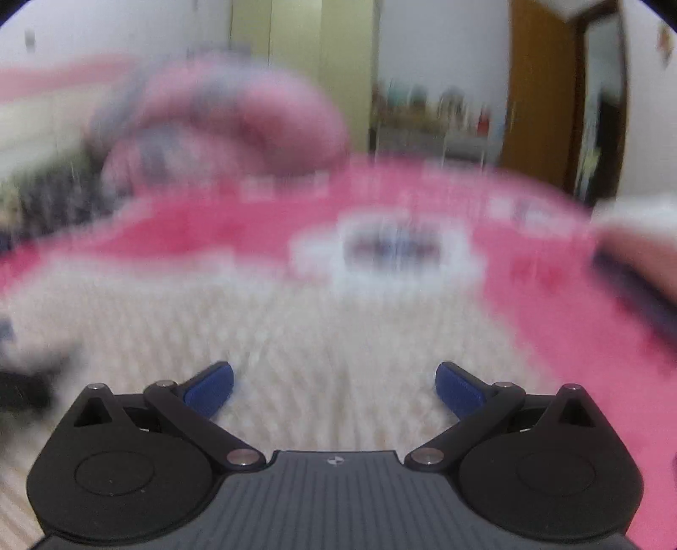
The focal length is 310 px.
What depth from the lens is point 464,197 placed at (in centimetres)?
71.8

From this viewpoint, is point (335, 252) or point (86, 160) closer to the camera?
point (335, 252)

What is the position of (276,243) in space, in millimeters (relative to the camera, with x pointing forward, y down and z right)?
(440, -67, -84)

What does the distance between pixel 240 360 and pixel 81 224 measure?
1.968 ft

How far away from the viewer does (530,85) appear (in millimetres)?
1558

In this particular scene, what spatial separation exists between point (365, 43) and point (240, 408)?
229.5 cm

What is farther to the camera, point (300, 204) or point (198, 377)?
point (300, 204)

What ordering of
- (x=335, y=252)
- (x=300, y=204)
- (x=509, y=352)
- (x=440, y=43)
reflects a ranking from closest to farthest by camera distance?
(x=509, y=352) < (x=335, y=252) < (x=300, y=204) < (x=440, y=43)

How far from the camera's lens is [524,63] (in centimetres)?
148.0

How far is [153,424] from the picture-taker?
76mm

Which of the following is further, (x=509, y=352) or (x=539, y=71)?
(x=539, y=71)

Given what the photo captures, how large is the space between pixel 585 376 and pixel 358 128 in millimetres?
2085

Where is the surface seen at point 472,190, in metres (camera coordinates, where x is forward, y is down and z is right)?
(0.821, -0.287, 0.390)

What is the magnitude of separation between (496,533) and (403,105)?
2425mm

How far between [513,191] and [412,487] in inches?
42.33

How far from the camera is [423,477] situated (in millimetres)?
51

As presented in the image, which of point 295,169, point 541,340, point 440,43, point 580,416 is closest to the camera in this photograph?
point 580,416

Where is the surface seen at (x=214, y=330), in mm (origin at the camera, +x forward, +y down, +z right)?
(155, 21, -64)

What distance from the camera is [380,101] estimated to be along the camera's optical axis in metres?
1.95

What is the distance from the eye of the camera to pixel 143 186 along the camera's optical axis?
0.71 m

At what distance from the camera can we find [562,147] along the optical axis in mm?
1814

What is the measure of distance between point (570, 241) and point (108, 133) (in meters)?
1.22

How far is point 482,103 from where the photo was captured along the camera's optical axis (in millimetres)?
1899
